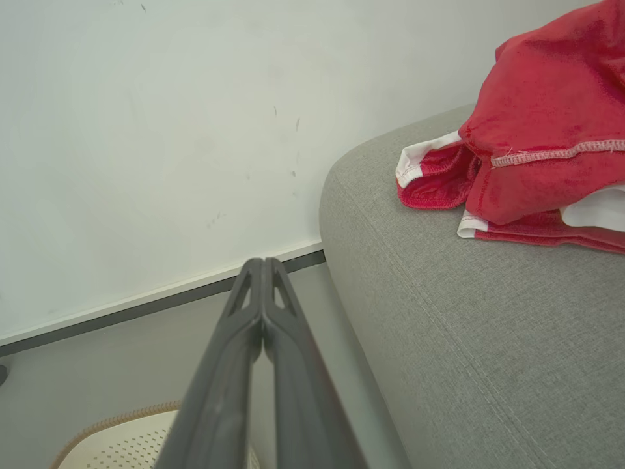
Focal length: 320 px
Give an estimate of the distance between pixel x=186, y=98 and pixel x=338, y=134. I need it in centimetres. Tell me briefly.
Just about 28.2 cm.

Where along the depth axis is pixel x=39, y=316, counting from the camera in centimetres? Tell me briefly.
I'd estimate 71.4 cm.

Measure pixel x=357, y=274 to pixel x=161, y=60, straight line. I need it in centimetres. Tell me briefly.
Approximately 45.8 cm.

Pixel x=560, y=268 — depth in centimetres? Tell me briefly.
Maybe 23.6 cm.

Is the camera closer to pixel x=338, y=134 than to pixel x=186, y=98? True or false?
false

